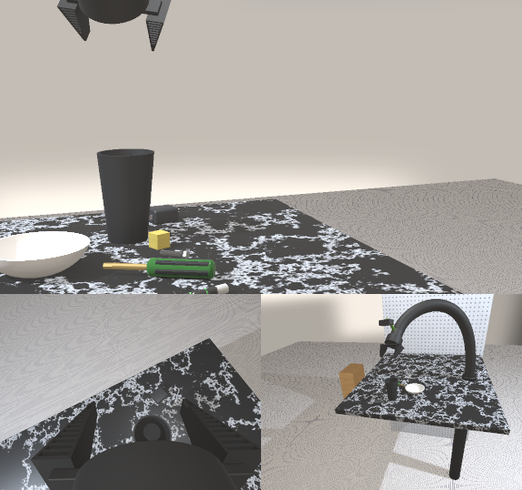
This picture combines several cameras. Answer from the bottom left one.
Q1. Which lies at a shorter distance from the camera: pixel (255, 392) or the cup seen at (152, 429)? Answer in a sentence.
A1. Of the cup seen at (152, 429) and pixel (255, 392), the one nearer the lens is the cup seen at (152, 429).

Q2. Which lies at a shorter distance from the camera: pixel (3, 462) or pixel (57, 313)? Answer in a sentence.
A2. Of pixel (57, 313) and pixel (3, 462), the one nearer the lens is pixel (3, 462).

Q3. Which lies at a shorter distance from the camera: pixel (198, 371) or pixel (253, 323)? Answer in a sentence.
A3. Of pixel (253, 323) and pixel (198, 371), the one nearer the lens is pixel (198, 371).

